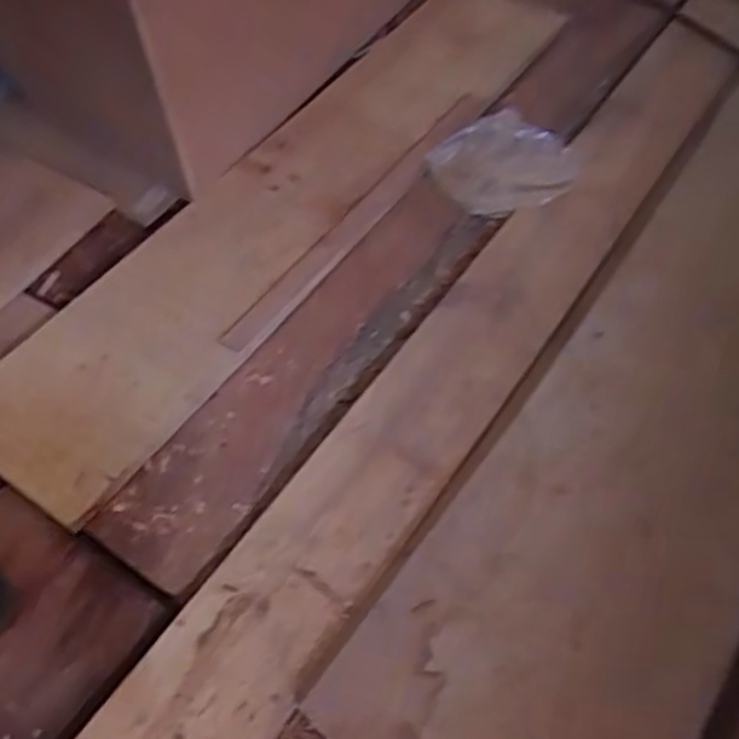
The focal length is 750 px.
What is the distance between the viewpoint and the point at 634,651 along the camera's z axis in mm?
737

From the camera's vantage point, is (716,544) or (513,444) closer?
(716,544)

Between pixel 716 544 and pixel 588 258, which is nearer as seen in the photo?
pixel 716 544

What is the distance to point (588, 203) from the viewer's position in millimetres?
1142

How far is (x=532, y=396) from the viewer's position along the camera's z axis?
3.032ft

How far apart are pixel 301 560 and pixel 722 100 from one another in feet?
3.199

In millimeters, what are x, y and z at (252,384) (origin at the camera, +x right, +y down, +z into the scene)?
(-153, 19, 989)

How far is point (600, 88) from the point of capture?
136.5 centimetres

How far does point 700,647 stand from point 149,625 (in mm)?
569

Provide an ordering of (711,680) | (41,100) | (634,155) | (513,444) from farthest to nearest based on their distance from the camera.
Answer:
(41,100) → (634,155) → (513,444) → (711,680)

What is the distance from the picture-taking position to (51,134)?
52.68 inches

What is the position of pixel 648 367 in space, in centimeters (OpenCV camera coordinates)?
(35.1, -0.3, 93.9)

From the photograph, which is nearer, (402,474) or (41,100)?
(402,474)

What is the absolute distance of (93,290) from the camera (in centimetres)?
109.5

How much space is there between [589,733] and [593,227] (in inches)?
28.08

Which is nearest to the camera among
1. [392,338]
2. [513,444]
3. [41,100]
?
[513,444]

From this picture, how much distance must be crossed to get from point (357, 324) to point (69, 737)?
0.591 m

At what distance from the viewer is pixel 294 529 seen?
2.807ft

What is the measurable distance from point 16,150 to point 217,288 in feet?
1.688

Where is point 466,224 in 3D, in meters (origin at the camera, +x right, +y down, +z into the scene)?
(0.150, -0.224, 1.164)

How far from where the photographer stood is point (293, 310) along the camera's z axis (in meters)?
1.036

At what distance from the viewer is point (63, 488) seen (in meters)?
0.886

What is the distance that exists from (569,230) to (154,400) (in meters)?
0.646
